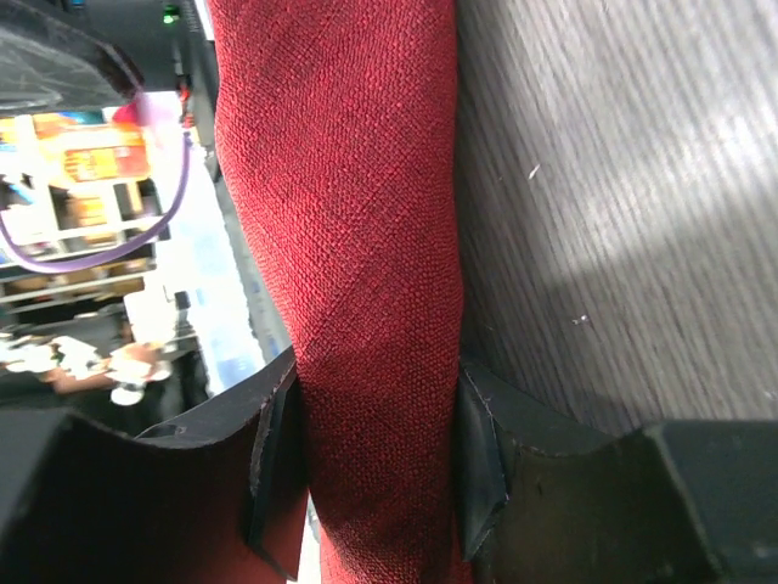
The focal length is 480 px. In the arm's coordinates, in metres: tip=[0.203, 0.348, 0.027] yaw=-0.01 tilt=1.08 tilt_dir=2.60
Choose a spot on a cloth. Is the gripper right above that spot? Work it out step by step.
Cloth: pixel (338, 94)
Spot straight below the gripper: (432, 333)
Error right in the image ≈ 0.018 m (measured in the arm's xy plane; from this camera angle, the point appears left of the landing spot)
Error up in the image ≈ 0.074 m
Image right, in the arm's axes = (cos(yaw), sin(yaw)) = (cos(-0.01), sin(-0.01)) = (1.000, -0.010)
Image up, in the arm's axes = (-sin(yaw), cos(yaw)) = (0.010, 1.000)
Move = error right × image right + error up × image up = 0.018 × (1.000, -0.010) + 0.074 × (0.010, 1.000) = (0.019, 0.074) m
Goal = tip + move = (0.203, 0.348) + (0.019, 0.074) = (0.222, 0.422) m
Length of the move = √(0.019² + 0.074²) = 0.076 m
Lined up (within 0.02 m)? 0.076 ≥ 0.02, so no
